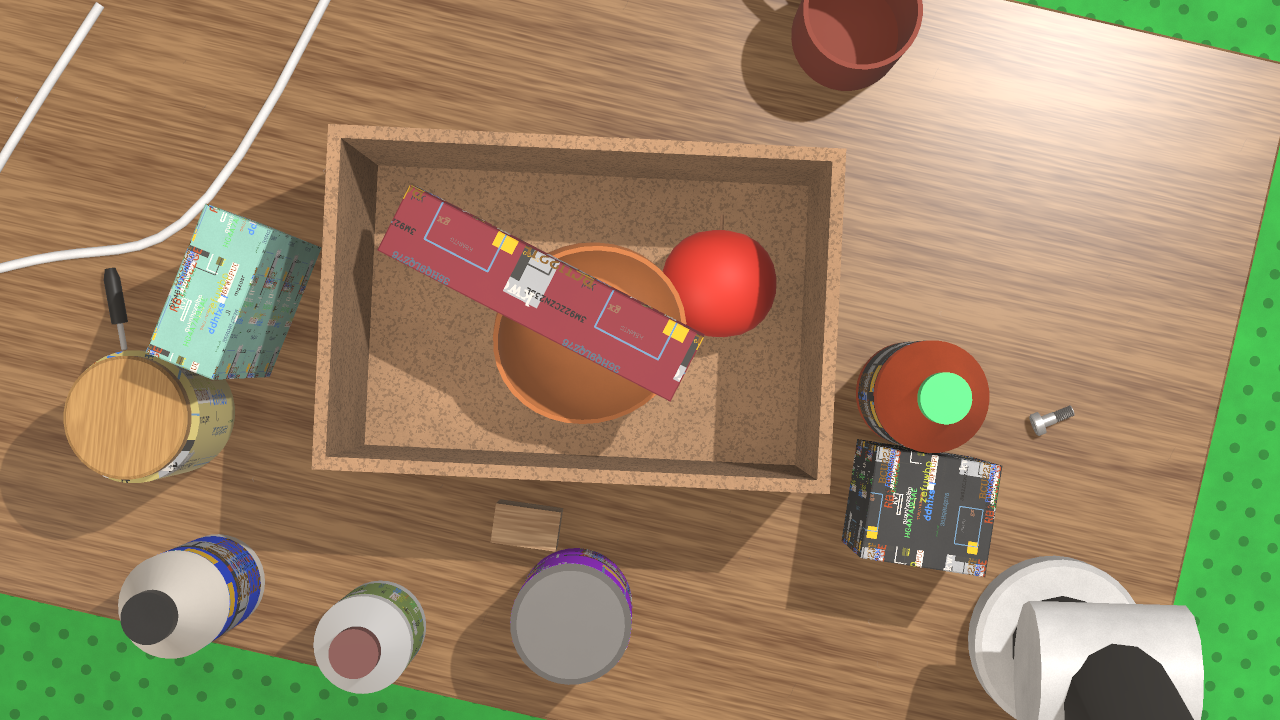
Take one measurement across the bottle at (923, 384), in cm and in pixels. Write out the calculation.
True span ~ 6.6 cm
Endpoints: (923, 341), (923, 451)
Apparent span = 451 - 341 = 110 px
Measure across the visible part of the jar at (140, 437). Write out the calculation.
True span ~ 7.6 cm
Endpoints: (125, 482), (167, 362)
Apparent span = sqrt((167 - 125)**2 + (482 - 362)**2) = 127 px
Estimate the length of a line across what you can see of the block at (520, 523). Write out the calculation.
True span ~ 4.2 cm
Endpoints: (494, 520), (559, 529)
Apparent span = sqrt((559 - 494)**2 + (529 - 520)**2) = 66 px
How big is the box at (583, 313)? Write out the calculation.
True span ~ 19.5 cm
Endpoints: (394, 217), (687, 367)
Apparent span = sqrt((687 - 394)**2 + (367 - 217)**2) = 329 px
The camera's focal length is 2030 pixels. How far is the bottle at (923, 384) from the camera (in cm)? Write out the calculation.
Distance from the camera = focal length * true span / apparent span = 2030 * 6.6 / 110 = 121.8 cm
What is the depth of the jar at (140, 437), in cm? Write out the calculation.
Distance from the camera = focal length * true span / apparent span = 2030 * 7.6 / 127 = 121.5 cm
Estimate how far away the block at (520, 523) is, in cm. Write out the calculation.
Distance from the camera = focal length * true span / apparent span = 2030 * 4.2 / 66 = 129.2 cm
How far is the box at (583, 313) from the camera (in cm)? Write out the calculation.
Distance from the camera = focal length * true span / apparent span = 2030 * 19.5 / 329 = 120.3 cm
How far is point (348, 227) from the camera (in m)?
1.223
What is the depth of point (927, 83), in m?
1.346
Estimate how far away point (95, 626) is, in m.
2.166
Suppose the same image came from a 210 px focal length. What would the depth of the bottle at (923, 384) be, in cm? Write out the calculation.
Distance from the camera = focal length * true span / apparent span = 210 * 6.6 / 110 = 12.6 cm
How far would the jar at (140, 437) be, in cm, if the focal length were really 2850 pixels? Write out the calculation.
Distance from the camera = focal length * true span / apparent span = 2850 * 7.6 / 127 = 170.6 cm
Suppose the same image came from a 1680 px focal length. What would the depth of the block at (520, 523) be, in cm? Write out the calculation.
Distance from the camera = focal length * true span / apparent span = 1680 * 4.2 / 66 = 106.9 cm
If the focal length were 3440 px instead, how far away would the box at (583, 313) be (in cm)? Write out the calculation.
Distance from the camera = focal length * true span / apparent span = 3440 * 19.5 / 329 = 203.9 cm
